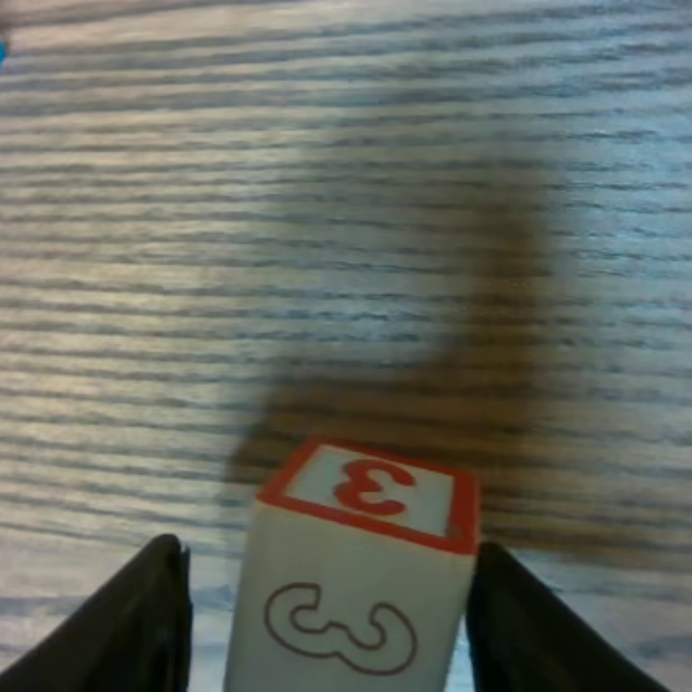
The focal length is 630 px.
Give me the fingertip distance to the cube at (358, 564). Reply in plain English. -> Measured at the fingertips, my distance to the cube at (358, 564) is 1.7 centimeters.
